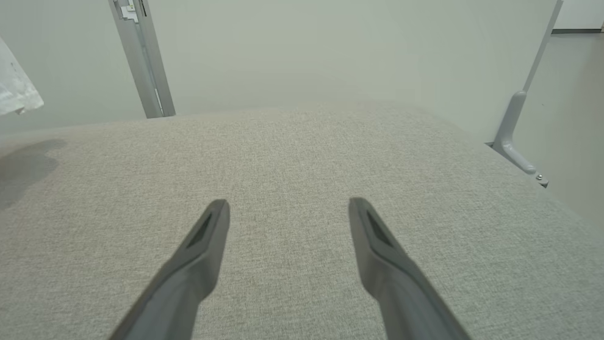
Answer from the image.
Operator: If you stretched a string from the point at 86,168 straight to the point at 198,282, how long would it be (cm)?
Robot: 30.6
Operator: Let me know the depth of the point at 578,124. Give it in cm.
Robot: 191.9
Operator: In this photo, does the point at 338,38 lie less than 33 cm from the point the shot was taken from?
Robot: no
